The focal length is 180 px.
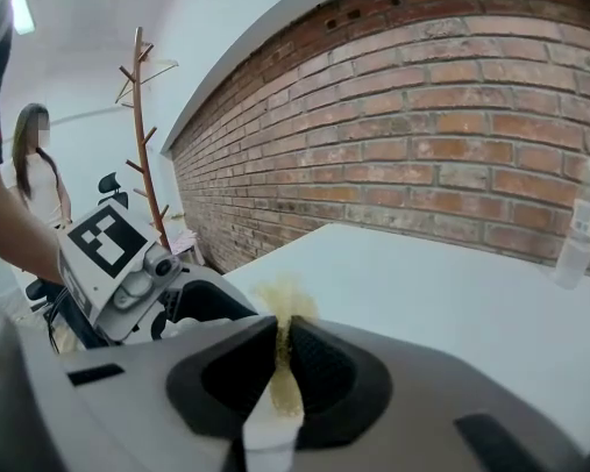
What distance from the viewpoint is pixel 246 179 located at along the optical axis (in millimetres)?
859

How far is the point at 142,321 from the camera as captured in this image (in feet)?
0.364

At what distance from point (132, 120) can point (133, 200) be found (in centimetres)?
113.7

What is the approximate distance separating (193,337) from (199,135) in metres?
1.494

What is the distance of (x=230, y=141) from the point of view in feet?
2.786

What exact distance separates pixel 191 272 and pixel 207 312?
0.064m

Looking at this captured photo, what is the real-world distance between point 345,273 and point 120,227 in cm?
33.0

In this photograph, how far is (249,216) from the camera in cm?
94.6

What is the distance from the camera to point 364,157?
439 mm

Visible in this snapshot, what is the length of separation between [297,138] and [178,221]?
168.9 cm

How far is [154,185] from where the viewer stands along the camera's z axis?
191.4 centimetres

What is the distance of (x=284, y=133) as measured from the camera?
1.946 feet

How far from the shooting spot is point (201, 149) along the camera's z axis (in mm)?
1148

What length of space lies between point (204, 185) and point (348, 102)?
4.182 ft

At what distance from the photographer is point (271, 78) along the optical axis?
0.531 meters

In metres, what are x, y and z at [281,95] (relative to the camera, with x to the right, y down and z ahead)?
(-0.044, -0.516, 0.539)

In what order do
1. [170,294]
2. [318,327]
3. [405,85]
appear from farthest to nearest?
[405,85], [170,294], [318,327]

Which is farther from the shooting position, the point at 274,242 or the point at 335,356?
the point at 274,242

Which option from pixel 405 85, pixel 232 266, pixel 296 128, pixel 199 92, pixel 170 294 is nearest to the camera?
pixel 170 294

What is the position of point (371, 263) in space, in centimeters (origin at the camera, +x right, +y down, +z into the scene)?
(15.5, 5.6, 34.2)

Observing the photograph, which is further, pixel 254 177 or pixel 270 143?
pixel 254 177

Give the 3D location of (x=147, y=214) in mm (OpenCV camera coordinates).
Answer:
(-1984, -279, 1897)

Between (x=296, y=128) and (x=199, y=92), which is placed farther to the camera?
(x=199, y=92)
